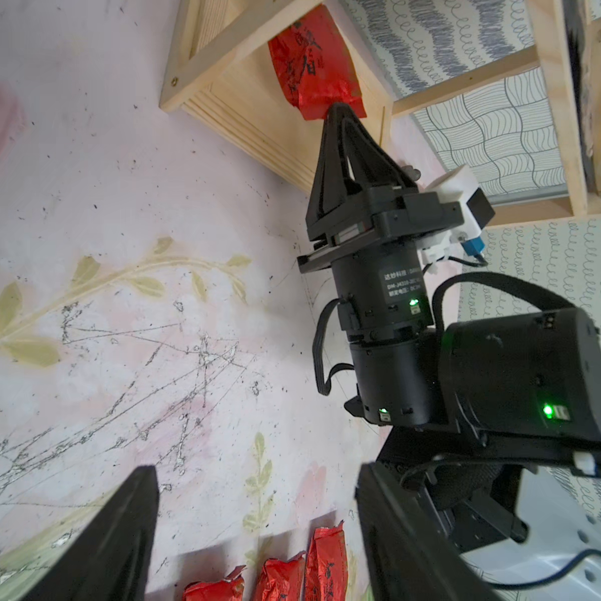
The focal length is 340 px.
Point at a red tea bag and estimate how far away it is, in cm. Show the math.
Pixel: (309, 51)
Opposite edges: (280, 84), (350, 57)
Size in the image = sqrt((350 - 280)^2 + (84 - 57)^2) = 75 px
True size ≈ 5.4 cm
Distance = focal length * true size / size in the image = 340 * 5.4 / 75 = 24.5 cm
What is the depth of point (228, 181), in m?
0.293
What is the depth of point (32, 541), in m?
0.195
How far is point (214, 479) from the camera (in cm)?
28.4
